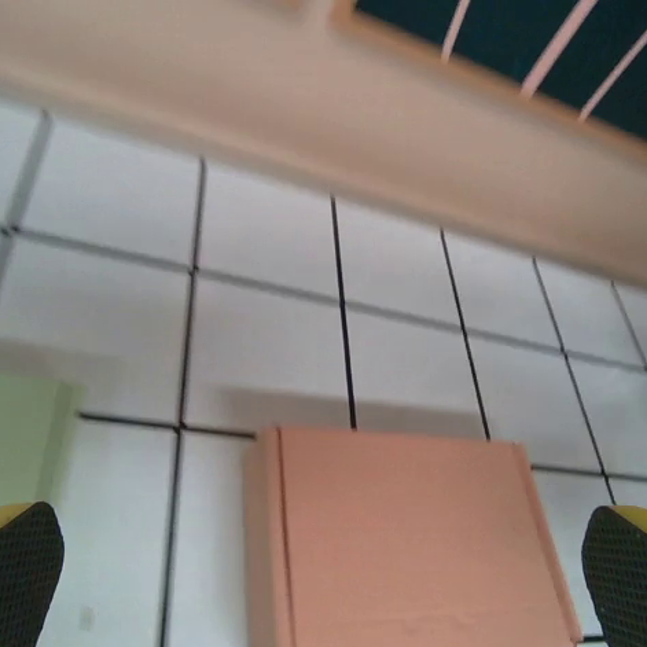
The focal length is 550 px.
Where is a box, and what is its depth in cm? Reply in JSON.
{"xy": [397, 546], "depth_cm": 24.0}
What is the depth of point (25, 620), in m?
0.085
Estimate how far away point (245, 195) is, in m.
0.376
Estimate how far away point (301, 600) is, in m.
0.212
